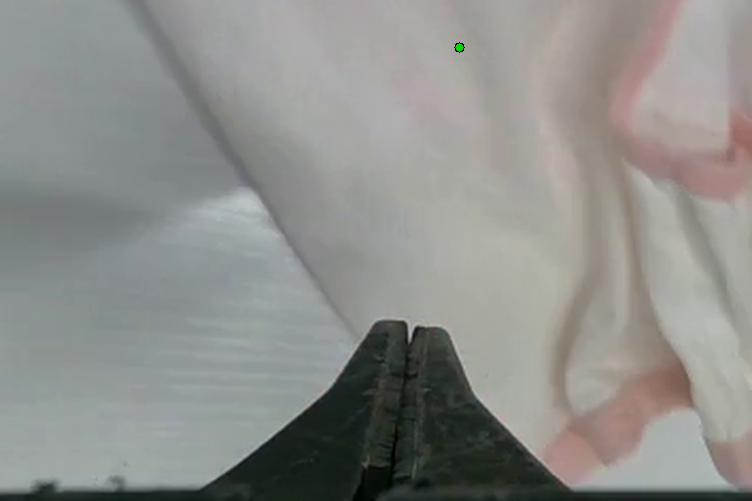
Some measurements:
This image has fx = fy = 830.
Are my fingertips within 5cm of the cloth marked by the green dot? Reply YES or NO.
NO
